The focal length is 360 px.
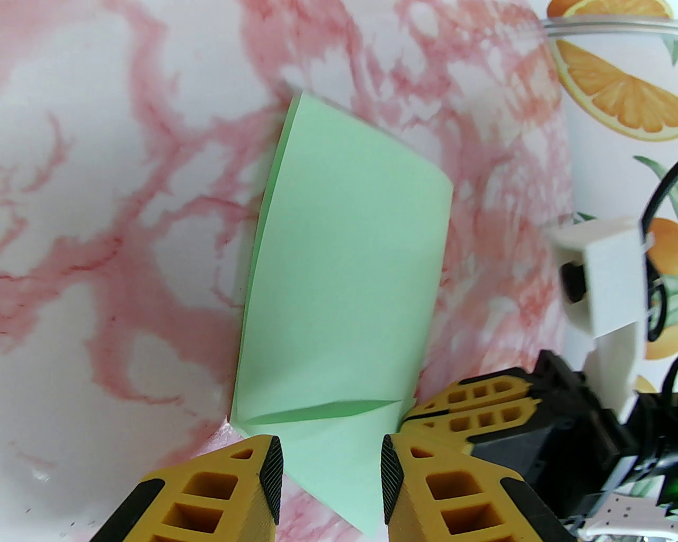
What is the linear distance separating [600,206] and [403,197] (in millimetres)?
595

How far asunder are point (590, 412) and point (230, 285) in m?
0.160

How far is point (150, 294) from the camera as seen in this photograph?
0.266ft

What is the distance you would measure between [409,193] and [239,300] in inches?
3.34

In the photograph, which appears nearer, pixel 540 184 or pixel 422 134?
pixel 422 134

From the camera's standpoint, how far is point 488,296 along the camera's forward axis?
0.221 m

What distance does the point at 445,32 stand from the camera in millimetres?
167

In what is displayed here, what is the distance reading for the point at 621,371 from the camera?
11.2 cm

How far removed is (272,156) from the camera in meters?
0.102

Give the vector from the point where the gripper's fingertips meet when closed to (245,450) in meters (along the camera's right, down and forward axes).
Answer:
(-0.015, -0.002, -0.014)

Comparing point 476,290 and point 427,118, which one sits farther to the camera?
point 476,290

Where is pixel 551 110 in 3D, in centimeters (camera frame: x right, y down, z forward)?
(30.1, -21.9, 37.1)

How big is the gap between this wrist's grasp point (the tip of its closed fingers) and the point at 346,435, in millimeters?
47

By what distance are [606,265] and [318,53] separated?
0.431 feet

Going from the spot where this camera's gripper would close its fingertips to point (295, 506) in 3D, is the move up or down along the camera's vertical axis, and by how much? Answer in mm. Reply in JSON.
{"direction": "down", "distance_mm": 49}

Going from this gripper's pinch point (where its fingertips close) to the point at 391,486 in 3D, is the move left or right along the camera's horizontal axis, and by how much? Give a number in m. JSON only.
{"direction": "right", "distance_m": 0.021}

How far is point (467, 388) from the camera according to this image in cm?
16.1

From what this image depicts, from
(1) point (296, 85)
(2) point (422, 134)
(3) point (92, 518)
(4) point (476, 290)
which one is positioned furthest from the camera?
(4) point (476, 290)

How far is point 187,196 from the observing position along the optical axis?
0.086 m

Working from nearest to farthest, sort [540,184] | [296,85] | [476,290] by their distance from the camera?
[296,85] → [476,290] → [540,184]

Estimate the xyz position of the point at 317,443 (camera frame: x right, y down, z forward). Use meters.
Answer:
(-0.004, 0.063, 0.123)

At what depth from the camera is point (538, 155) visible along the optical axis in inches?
12.00

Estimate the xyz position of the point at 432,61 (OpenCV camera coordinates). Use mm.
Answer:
(55, -112, 157)

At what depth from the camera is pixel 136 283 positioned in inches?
3.09

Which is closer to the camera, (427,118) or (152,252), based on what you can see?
(152,252)

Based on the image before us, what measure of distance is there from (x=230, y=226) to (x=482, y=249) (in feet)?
0.547

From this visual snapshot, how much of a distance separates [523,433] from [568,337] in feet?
1.902
